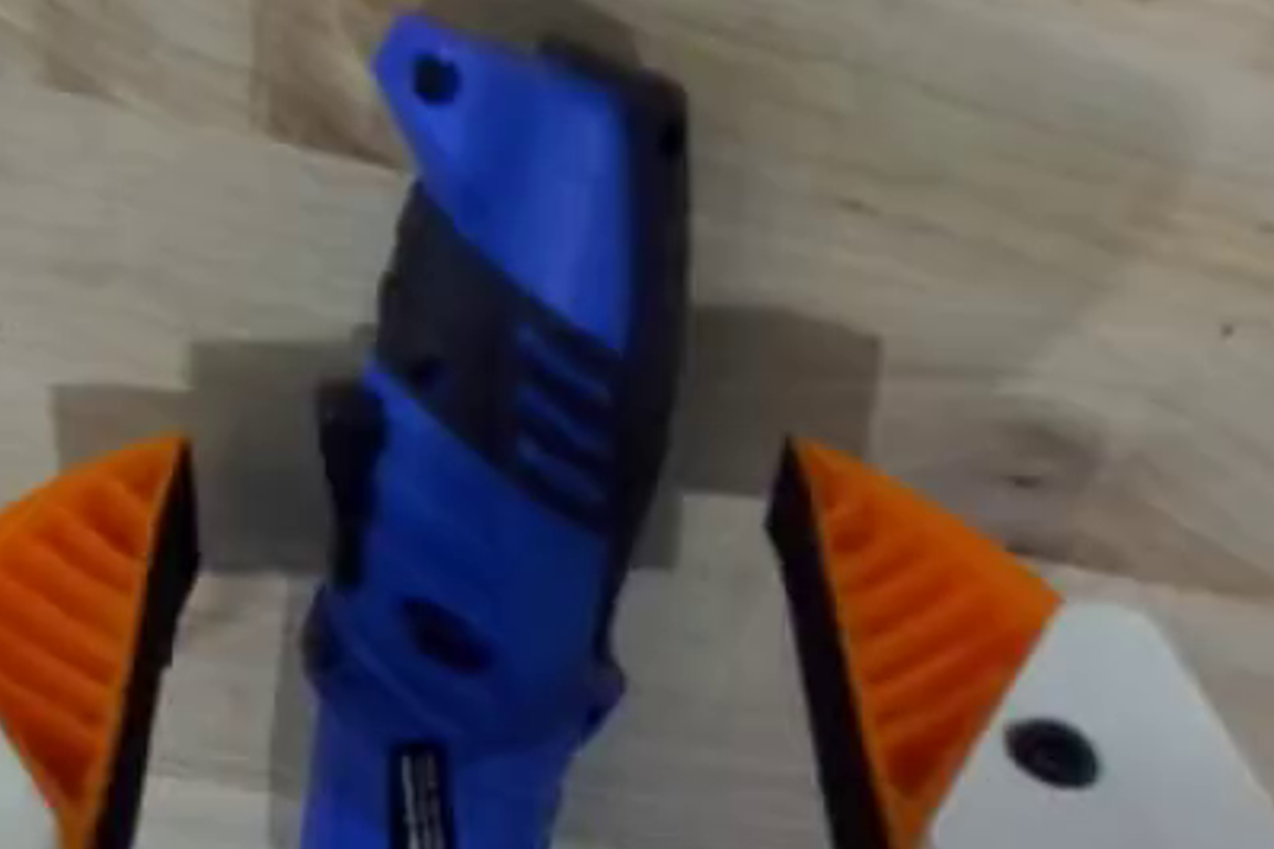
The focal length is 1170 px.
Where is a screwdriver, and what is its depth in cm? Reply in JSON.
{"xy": [502, 464], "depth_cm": 18.0}
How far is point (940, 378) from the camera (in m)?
0.217
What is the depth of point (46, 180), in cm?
20.0
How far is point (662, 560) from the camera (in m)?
0.232
